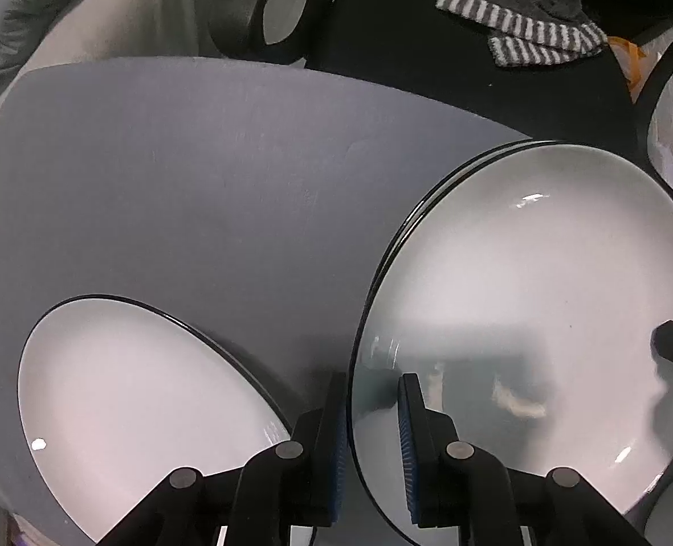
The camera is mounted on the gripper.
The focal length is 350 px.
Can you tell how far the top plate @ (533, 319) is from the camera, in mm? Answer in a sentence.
The top plate @ (533, 319) sits 126 mm from the camera.
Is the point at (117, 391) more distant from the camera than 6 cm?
yes
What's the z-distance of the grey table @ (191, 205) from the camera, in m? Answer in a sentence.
The grey table @ (191, 205) has a depth from the camera of 0.148 m.
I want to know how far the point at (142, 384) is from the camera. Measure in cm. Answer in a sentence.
The point at (142, 384) lies at roughly 14.2 cm from the camera.
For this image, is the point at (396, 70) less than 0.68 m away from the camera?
yes
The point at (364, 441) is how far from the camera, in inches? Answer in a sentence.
From where the picture was taken, the point at (364, 441) is about 4.6 in away.
